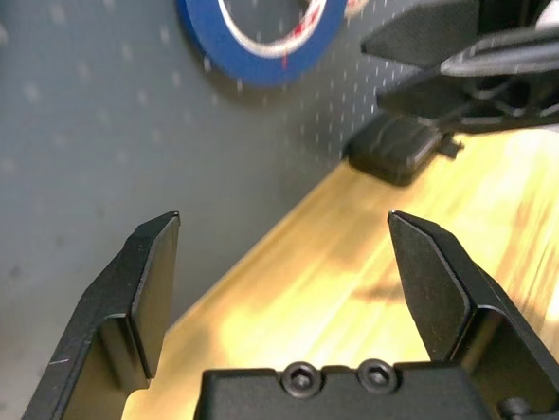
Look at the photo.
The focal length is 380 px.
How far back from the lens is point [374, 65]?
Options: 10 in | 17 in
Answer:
17 in
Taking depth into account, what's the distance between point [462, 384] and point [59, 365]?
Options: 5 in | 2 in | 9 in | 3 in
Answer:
3 in
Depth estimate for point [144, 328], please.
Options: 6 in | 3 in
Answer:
3 in
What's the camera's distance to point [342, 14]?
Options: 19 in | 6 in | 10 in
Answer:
10 in
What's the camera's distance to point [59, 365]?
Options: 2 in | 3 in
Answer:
3 in
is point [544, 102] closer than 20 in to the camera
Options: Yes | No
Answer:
Yes
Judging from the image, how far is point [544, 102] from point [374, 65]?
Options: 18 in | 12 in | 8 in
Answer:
12 in
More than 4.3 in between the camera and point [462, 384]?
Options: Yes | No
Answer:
No
